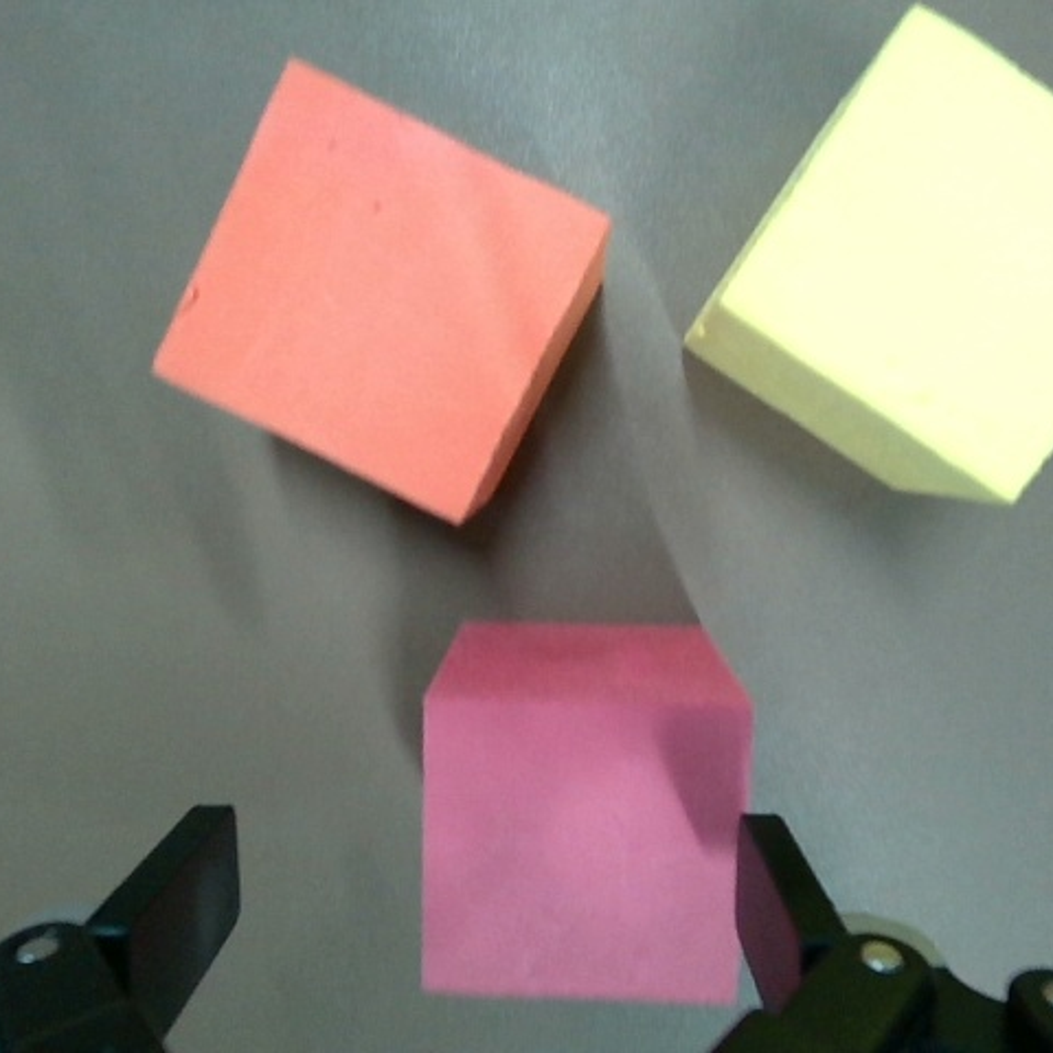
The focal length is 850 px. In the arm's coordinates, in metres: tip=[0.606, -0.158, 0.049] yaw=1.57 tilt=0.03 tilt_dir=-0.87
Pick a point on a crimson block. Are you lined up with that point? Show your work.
Crimson block: pixel (584, 804)
Where the gripper would land: (488, 857)
Error right in the image: about 0.019 m
Error up in the image: about 0.013 m
Image right, in the arm's axes = (cos(yaw), sin(yaw)) = (cos(1.57), sin(1.57)) = (0.001, 1.000)
Image up, in the arm's axes = (-sin(yaw), cos(yaw)) = (-1.000, 0.001)
Move = error right * image right + error up * image up = 0.019 * (0.001, 1.000) + 0.013 * (-1.000, 0.001) = (-0.013, 0.019) m
New position = tip + move = (0.606, -0.158) + (-0.013, 0.019) = (0.593, -0.139) m
Length of the move = sqrt((-0.013)^2 + 0.019^2) = 0.023 m
Lined up (within 0.02 m)? 0.023 >= 0.02, so no
